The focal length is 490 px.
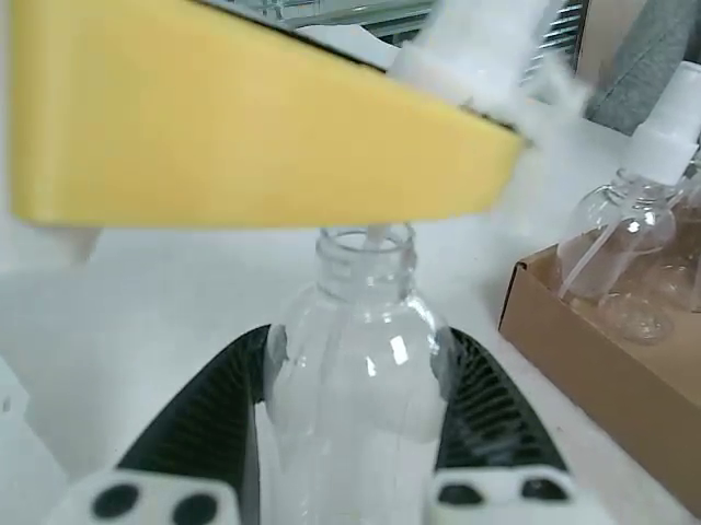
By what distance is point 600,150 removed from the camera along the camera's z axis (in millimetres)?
445

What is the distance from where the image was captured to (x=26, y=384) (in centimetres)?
23.7

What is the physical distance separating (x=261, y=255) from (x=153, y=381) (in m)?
0.11

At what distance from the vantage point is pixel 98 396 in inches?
9.20

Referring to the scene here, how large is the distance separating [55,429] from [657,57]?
0.50 metres

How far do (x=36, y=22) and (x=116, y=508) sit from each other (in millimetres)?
61

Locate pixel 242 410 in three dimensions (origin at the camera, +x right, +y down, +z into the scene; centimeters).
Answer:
(-2.3, 2.9, 9.7)

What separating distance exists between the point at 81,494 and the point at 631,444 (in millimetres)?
219

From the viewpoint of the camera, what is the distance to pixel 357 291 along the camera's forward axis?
0.11 m

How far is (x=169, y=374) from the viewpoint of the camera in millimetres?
246

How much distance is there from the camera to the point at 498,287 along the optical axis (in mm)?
307

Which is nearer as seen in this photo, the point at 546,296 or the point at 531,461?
the point at 531,461

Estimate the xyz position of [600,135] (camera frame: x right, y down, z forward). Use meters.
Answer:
(0.226, -0.121, 0.470)

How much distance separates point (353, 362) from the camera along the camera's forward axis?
0.11m

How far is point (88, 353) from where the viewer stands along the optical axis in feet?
0.83

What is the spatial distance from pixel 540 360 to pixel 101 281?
10.01 inches

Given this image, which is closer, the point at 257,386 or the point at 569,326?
the point at 257,386

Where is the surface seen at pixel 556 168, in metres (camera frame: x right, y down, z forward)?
(0.165, -0.080, 0.420)

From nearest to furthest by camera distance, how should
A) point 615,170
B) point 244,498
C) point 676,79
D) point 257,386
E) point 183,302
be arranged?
point 244,498
point 257,386
point 676,79
point 183,302
point 615,170

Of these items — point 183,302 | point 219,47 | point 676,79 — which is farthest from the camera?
point 183,302

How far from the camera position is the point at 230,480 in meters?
0.08

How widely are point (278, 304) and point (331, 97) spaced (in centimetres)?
23.7
